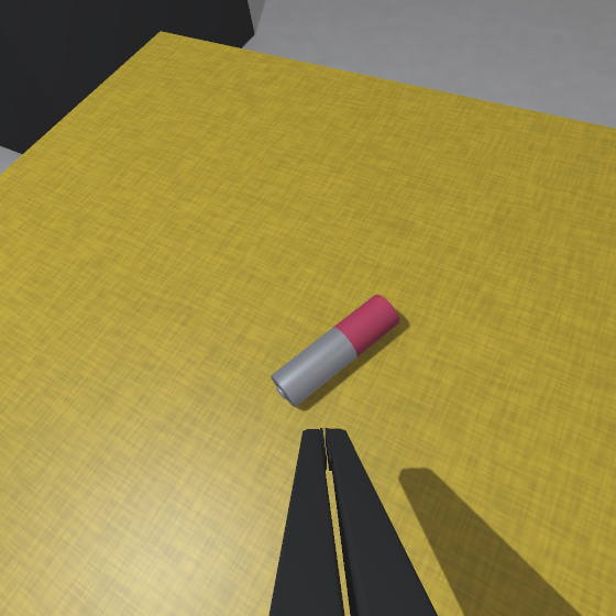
Input: Okay, the spot at pixel (614, 103) versus the spot at pixel (414, 351): which one's closer to the camera?
Output: The spot at pixel (414, 351)
Input: Is the camera more than 10 centimetres away from the battery near (334, 350)? True or false?
Output: True
Input: Range to the spot at pixel (612, 563) (centimetres)? Round it. Say it as you would aloud.
Output: Seventeen centimetres
Input: Has the spot at pixel (123, 144) got more than 14 centimetres of space between it and the camera? True or false?
Output: True
Input: which one closer to camera, the spot at pixel (377, 387) or the spot at pixel (349, 66)?
Output: The spot at pixel (377, 387)
Input: How far is it from the spot at pixel (612, 563) over to the battery near (334, 350) (centimetres)? Round it. Say it as you would aloud.
Output: Thirteen centimetres
Input: Would you say the spot at pixel (164, 400) lies more than 10 centimetres from where the camera is? True or false?
Output: True
